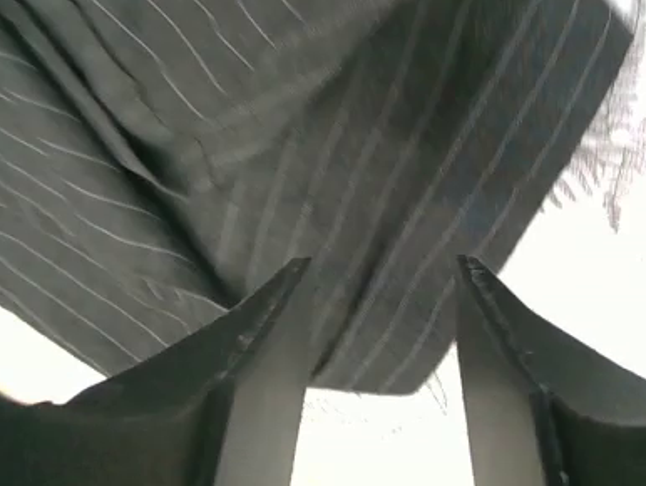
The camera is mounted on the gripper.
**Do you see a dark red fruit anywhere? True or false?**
False.

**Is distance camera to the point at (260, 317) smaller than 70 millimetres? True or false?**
False.

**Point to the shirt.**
(271, 81)

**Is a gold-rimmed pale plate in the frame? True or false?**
False.

